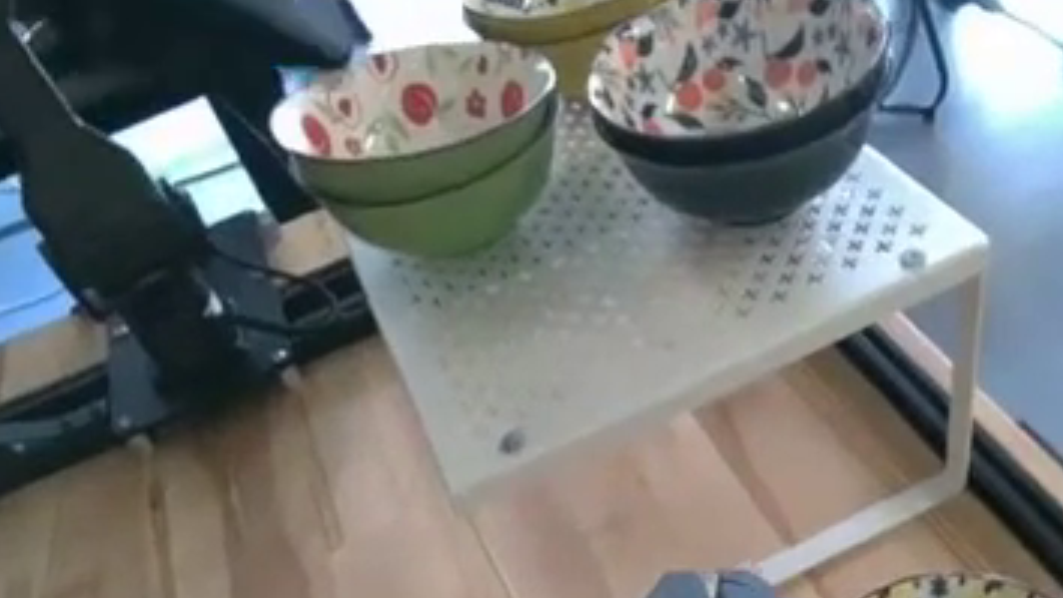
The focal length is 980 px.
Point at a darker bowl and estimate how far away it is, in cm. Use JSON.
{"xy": [743, 190], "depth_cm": 36.9}
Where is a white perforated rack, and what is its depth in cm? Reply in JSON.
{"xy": [569, 335], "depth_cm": 39.4}
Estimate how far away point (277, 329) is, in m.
0.65
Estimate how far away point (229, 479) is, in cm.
60.8
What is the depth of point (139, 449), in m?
0.64
